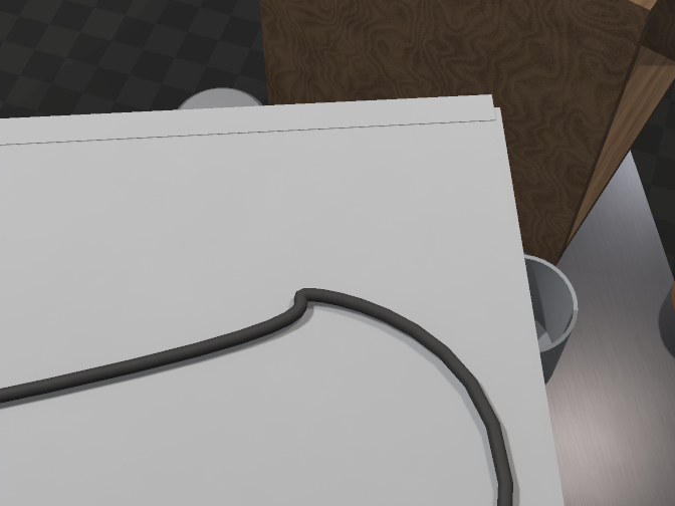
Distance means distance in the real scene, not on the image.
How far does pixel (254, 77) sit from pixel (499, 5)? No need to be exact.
35 cm
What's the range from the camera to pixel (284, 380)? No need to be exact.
53 cm
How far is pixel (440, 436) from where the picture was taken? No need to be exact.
52 cm
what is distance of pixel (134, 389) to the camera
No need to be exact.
53 cm
